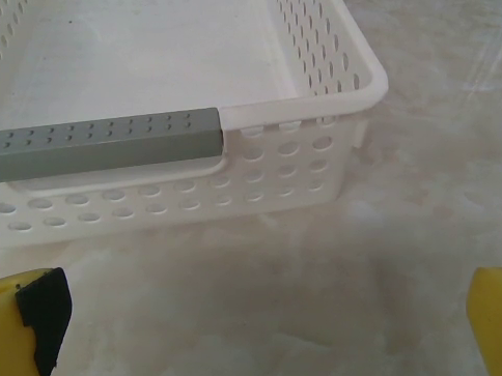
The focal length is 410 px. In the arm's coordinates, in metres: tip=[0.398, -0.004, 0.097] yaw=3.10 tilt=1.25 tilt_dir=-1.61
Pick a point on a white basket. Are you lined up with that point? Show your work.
White basket: at (221, 13)
Where the gripper would land if lowered vertically: below the image
Gap right in the image: about -0.036 m
Gap up in the image: about 0.270 m
Image right, in the arm's axes = (cos(yaw), sin(yaw)) = (cos(3.10), sin(3.10)) = (-0.999, 0.042)
Image up, in the arm's axes = (-sin(yaw), cos(yaw)) = (-0.042, -0.999)
Move = gap right * image right + gap up * image up = -0.036 * (-0.999, 0.042) + 0.270 * (-0.042, -0.999) = (0.025, -0.271) m
New position = tip + move = (0.398, -0.004) + (0.025, -0.271) = (0.423, -0.275) m
Distance to move = sqrt(0.025^2 + (-0.271)^2) = 0.272 m
Lined up (within 0.02 m)? 0.272 >= 0.02, so no
